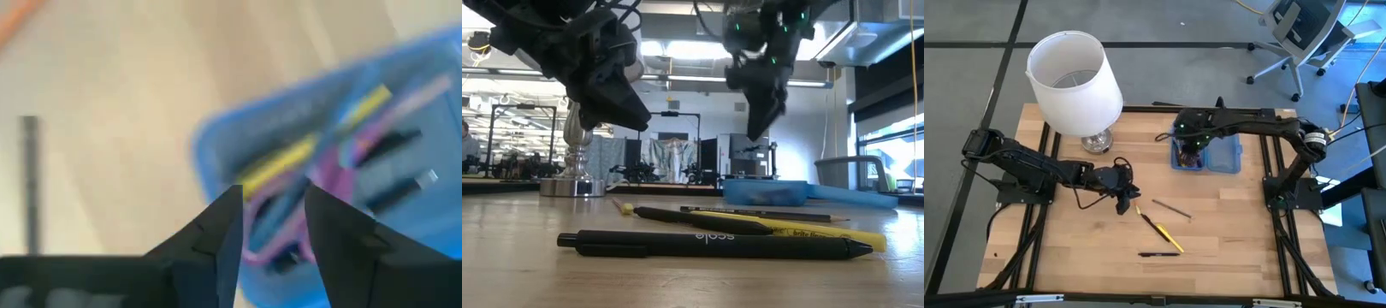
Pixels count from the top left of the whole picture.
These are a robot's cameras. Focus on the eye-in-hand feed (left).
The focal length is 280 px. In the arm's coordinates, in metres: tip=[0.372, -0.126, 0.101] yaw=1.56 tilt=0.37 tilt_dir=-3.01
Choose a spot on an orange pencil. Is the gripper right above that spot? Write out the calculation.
Orange pencil: at (4, 31)
Spot straight below the gripper: (263, 179)
Gap right in the picture ~ -0.202 m
Gap up in the picture ~ 0.115 m
Picture right, in the arm's axes = (cos(yaw), sin(yaw)) = (cos(1.56), sin(1.56)) = (0.011, 1.000)
Picture up, in the arm's axes = (-sin(yaw), cos(yaw)) = (-1.000, 0.011)
Move = gap right * picture right + gap up * picture up = -0.202 * (0.011, 1.000) + 0.115 * (-1.000, 0.011) = (-0.117, -0.201) m
Target = tip + move = (0.372, -0.126) + (-0.117, -0.201) = (0.255, -0.327) m
Length of the move = sqrt((-0.117)**2 + (-0.201)**2) = 0.233 m
Lined up (within 0.02 m)? 0.233 >= 0.02, so no
